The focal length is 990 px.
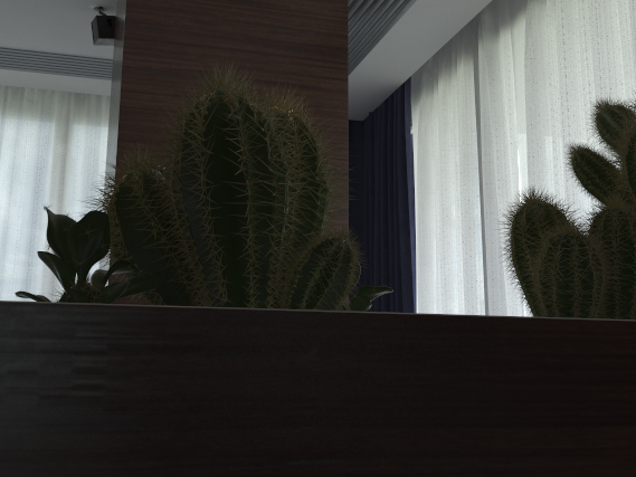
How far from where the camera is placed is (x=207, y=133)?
2.00ft

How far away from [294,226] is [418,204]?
396cm

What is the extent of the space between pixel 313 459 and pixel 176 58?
296 cm

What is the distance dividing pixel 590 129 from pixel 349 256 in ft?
9.14

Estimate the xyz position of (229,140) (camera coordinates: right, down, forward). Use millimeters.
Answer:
(-54, -61, 615)

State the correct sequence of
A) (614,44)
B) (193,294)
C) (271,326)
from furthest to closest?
(614,44) > (193,294) > (271,326)

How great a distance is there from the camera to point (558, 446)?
0.60m

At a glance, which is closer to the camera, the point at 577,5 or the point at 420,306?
the point at 577,5

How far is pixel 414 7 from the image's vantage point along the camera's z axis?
3877mm

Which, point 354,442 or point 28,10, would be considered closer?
point 354,442

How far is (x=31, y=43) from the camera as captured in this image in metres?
4.31

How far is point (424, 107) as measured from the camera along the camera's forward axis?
4.67 meters

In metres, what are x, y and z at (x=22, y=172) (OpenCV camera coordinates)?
(-1.42, -0.32, 4.88)

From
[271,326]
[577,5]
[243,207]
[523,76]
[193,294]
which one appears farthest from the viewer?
[523,76]

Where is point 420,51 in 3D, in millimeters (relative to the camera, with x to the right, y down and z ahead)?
(458, -832, 4338)

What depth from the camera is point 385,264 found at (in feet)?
15.9

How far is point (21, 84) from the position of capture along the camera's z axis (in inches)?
190

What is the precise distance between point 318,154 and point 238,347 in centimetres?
18

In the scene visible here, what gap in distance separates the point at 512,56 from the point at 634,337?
3392mm

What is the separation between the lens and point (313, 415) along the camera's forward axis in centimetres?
57

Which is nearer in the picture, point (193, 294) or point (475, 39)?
point (193, 294)

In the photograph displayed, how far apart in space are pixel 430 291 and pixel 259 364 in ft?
13.1

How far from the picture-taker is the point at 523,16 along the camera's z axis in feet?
12.4
